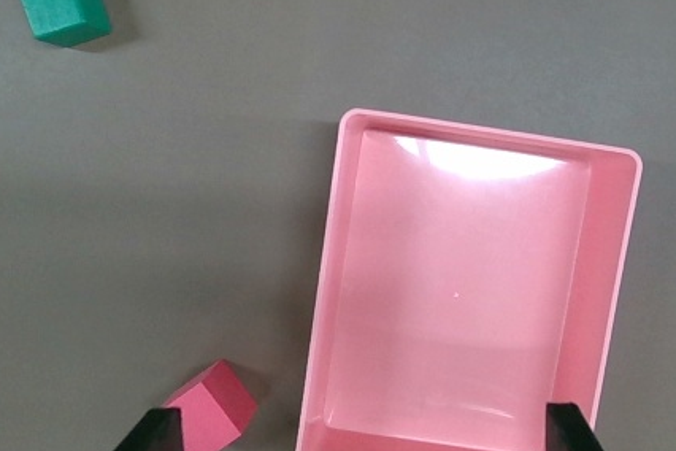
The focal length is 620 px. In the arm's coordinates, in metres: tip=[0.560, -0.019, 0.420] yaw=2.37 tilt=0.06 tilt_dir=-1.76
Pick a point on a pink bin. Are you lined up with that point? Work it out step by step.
Pink bin: pixel (465, 315)
Where the gripper would land: (404, 225)
Offset right in the image: about 0.057 m
Offset up in the image: about -0.088 m
Image right, in the arm's axes = (cos(yaw), sin(yaw)) = (cos(2.37), sin(2.37)) = (-0.717, 0.697)
Image up, in the arm's axes = (-sin(yaw), cos(yaw)) = (-0.697, -0.717)
Move = offset right * image right + offset up * image up = 0.057 * (-0.717, 0.697) + (-0.088) * (-0.697, -0.717) = (0.020, 0.103) m
Target = tip + move = (0.560, -0.019) + (0.020, 0.103) = (0.580, 0.084) m
Length of the move = sqrt(0.020^2 + 0.103^2) = 0.105 m
Lined up (within 0.02 m)? 0.105 >= 0.02, so no
